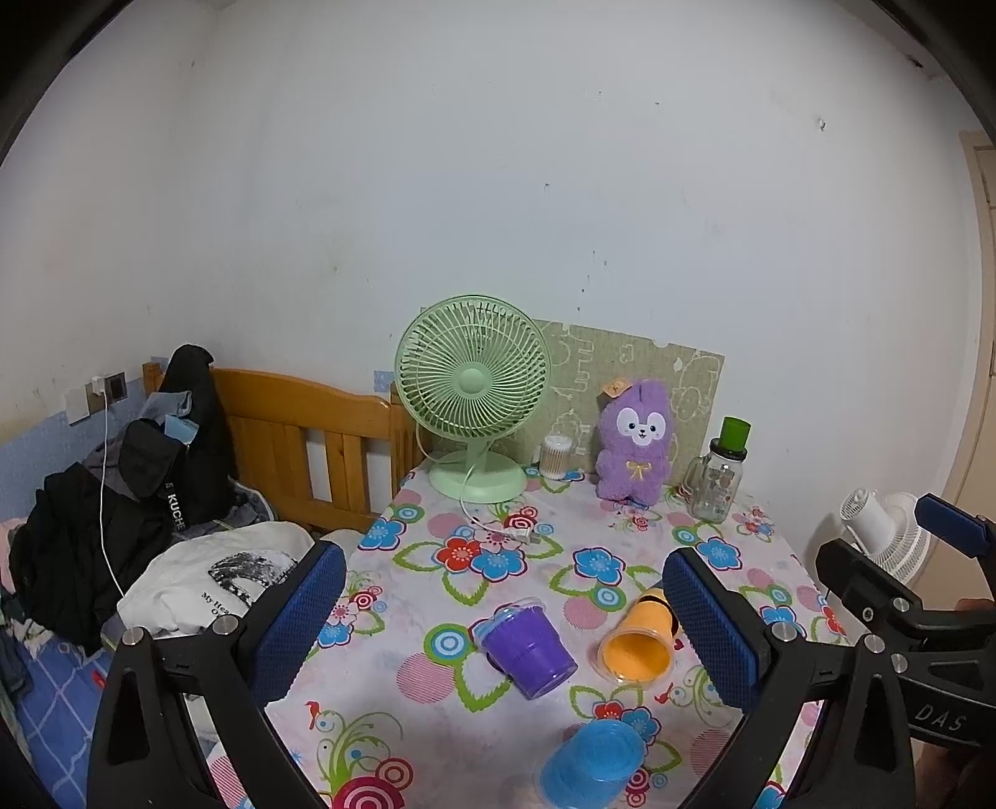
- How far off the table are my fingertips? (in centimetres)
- roughly 25.3 cm
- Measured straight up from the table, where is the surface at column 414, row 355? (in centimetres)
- roughly 23.4 cm
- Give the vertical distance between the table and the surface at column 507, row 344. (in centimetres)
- roughly 26.2 cm
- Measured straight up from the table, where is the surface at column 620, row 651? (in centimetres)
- roughly 1.8 cm
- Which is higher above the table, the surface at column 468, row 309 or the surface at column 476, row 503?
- the surface at column 468, row 309
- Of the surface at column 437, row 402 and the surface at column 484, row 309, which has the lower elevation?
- the surface at column 437, row 402
